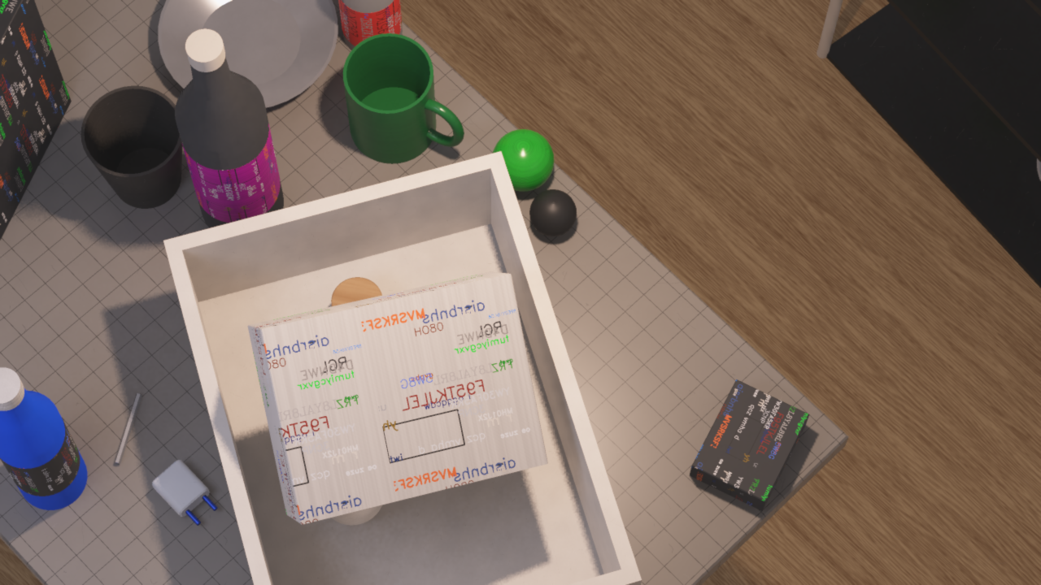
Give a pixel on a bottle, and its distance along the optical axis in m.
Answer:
[38,447], 1.907 m

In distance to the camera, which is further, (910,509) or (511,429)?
(910,509)

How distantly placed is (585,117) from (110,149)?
1.18m

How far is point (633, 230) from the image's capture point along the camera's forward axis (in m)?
3.15

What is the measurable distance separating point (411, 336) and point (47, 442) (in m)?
0.31

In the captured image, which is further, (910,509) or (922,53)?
(922,53)

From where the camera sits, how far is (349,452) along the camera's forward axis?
1.89 meters

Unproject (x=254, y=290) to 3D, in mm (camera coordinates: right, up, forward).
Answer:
(-239, 2, 2116)

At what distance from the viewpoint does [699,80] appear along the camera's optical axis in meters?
3.24

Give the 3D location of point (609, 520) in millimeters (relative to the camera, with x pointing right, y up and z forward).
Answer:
(72, -186, 1915)

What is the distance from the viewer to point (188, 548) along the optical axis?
2027 mm

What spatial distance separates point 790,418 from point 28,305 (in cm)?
68.6

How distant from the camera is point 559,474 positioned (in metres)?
2.05

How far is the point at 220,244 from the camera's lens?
2.02m

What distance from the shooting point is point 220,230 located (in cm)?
201.1

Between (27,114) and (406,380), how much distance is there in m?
0.46

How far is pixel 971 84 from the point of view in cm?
294.6

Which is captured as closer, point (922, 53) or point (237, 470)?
point (237, 470)
